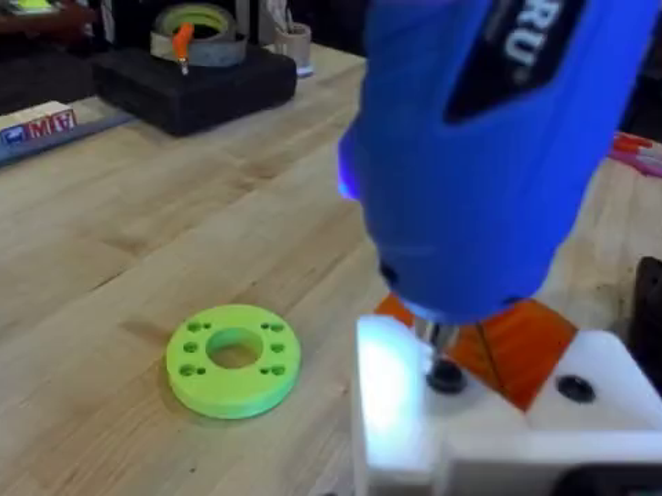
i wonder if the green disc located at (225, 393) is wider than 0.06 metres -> Yes.
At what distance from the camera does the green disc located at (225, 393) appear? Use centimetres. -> Approx. 31.1 centimetres.
